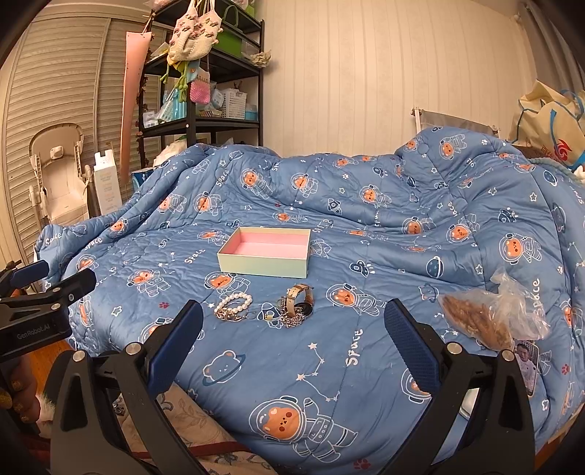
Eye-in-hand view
[request] Looking at this photo, what's the depth of pixel (463, 238)? Tell me briefly.
[reply] About 0.456 m.
[request] Please identify which of pixel (323, 164) and pixel (435, 110) is nearest the camera. Tell me briefly.
[reply] Pixel (323, 164), by the look of it.
[request] How far does the camera sit from pixel (457, 295)? Answer in a sentence.
[reply] The camera is 0.360 m from pixel (457, 295).
[request] Can you estimate how far pixel (146, 107) is from pixel (323, 164)? Tell me briefly.
[reply] Approximately 1.178 m.
[request] Who's closer to the camera, pixel (370, 221) or pixel (201, 113)? Answer in a sentence.
[reply] Pixel (370, 221) is closer to the camera.
[request] What's the distance to pixel (146, 107) from the camera position? Answer in a sentence.
[reply] It's about 1.025 m away.
